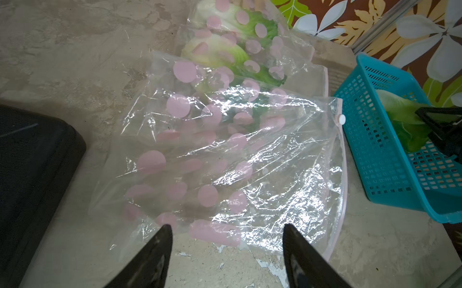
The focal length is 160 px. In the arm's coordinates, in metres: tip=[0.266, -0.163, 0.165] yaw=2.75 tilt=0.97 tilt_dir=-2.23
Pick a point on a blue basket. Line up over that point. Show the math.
Blue basket: pixel (416, 181)
Where the gripper would land: (190, 228)
Offset right in the picture ≈ 0.365 m
Offset up in the picture ≈ 0.067 m
Picture right, in the arm's axes = (cos(yaw), sin(yaw)) = (cos(2.75), sin(2.75)) = (-0.924, 0.382)
Picture up, in the arm's axes = (-sin(yaw), cos(yaw)) = (-0.382, -0.924)
Move = offset right × picture right + offset up × picture up = 0.365 × (-0.924, 0.382) + 0.067 × (-0.382, -0.924) = (-0.363, 0.078) m
Target = tip + move = (0.266, -0.163) + (-0.363, 0.078) = (-0.097, -0.085) m
Length of the move = √((-0.363)² + 0.078²) = 0.371 m
Lined up to begin with (within 0.02 m)? 0.371 ≥ 0.02, so no
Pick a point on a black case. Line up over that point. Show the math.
Black case: pixel (42, 146)
Where the gripper would land: (190, 228)
Offset right in the picture ≈ -0.153 m
Offset up in the picture ≈ 0.068 m
Picture right, in the arm's axes = (cos(yaw), sin(yaw)) = (cos(2.75), sin(2.75)) = (-0.924, 0.382)
Picture up, in the arm's axes = (-sin(yaw), cos(yaw)) = (-0.382, -0.924)
Move = offset right × picture right + offset up × picture up = -0.153 × (-0.924, 0.382) + 0.068 × (-0.382, -0.924) = (0.115, -0.121) m
Target = tip + move = (0.266, -0.163) + (0.115, -0.121) = (0.381, -0.284) m
Length of the move = √(0.115² + (-0.121)²) = 0.167 m
Lined up to begin with (within 0.02 m)? 0.167 ≥ 0.02, so no
